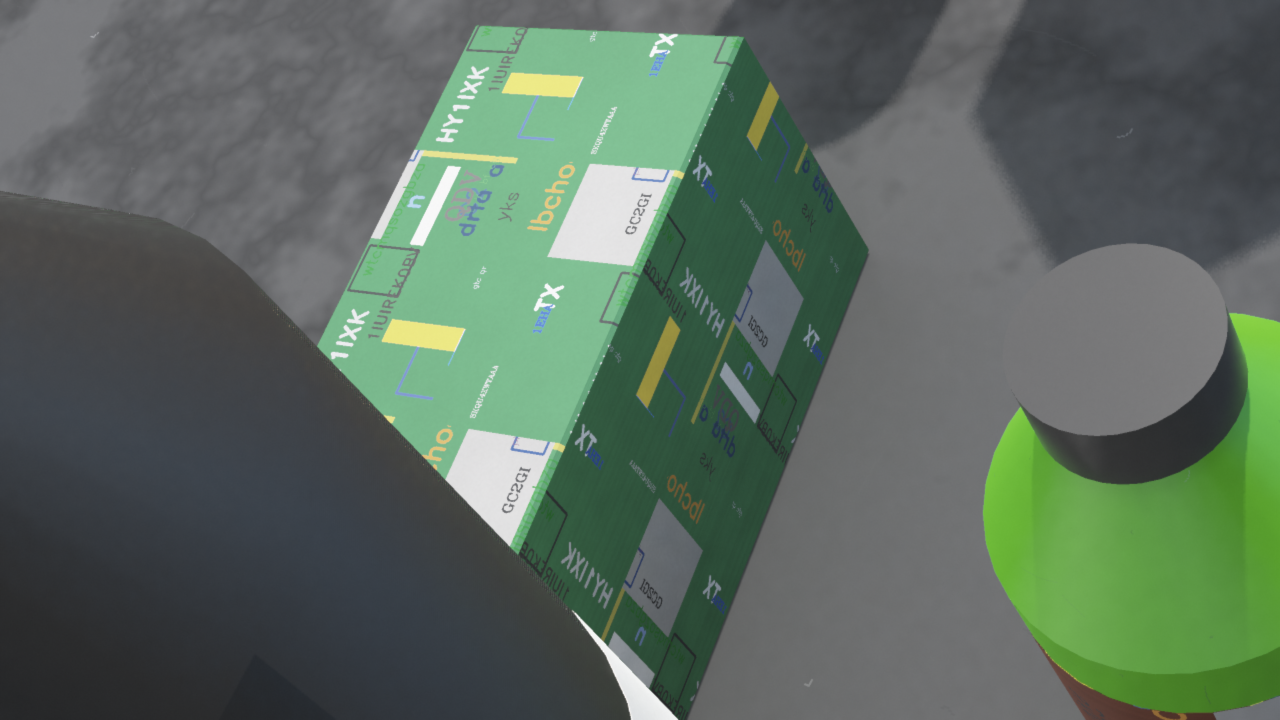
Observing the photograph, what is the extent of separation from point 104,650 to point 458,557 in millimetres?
53

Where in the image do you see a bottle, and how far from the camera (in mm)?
[1143,489], 306 mm

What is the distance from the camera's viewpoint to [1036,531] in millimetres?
323

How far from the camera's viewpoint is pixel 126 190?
0.62 metres

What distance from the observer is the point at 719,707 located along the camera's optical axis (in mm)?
454

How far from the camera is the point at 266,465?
0.21m

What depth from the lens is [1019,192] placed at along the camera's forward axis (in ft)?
1.61

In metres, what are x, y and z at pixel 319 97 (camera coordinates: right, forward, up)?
(-0.085, 0.605, 0.069)

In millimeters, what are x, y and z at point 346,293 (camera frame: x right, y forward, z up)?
(-58, 450, 13)

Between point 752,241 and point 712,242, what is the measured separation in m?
0.02

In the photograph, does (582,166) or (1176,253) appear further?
(582,166)

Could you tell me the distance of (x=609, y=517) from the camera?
0.42 m

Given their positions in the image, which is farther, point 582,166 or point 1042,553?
point 582,166

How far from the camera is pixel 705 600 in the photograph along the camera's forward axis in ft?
1.50

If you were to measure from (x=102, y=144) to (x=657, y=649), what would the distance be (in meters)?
0.27

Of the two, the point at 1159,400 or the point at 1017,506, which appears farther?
the point at 1017,506

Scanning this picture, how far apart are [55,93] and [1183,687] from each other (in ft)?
1.41

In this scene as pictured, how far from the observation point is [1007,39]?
1.694 ft
